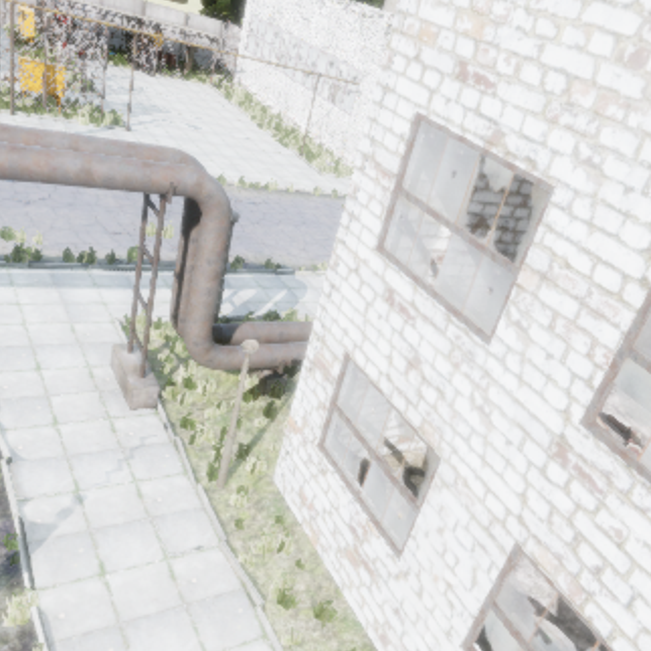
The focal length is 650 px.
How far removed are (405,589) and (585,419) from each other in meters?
4.51

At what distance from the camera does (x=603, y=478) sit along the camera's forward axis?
659 centimetres

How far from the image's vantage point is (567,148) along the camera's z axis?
6.98 meters

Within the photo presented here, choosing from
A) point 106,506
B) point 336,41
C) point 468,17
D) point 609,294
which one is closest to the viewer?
point 609,294

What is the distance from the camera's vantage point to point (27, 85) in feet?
104

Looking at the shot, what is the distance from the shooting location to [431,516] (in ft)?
29.9

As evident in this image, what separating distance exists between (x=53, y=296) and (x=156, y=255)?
19.9 feet

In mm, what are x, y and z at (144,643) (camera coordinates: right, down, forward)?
(-2657, 4801, 9794)

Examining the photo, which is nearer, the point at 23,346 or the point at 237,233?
the point at 23,346

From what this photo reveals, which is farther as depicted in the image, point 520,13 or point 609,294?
point 520,13

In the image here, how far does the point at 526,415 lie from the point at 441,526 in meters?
2.40

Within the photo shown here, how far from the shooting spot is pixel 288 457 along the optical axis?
1296 cm

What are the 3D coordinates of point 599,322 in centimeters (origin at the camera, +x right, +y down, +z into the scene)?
(295, -2, 663)

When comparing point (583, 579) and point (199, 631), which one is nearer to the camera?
point (583, 579)

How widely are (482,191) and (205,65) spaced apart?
4325 cm

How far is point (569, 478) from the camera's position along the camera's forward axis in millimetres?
6990

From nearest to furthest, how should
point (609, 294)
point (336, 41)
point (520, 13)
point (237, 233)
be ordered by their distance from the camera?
1. point (609, 294)
2. point (520, 13)
3. point (237, 233)
4. point (336, 41)

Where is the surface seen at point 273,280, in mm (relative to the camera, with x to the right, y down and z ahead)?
(-1604, -1465, 22426)

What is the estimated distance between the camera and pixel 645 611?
6.15 m

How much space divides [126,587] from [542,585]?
24.9ft

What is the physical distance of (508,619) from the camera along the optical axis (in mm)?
7946

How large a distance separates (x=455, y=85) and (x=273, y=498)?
28.0 feet

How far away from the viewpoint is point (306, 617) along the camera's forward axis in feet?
35.2
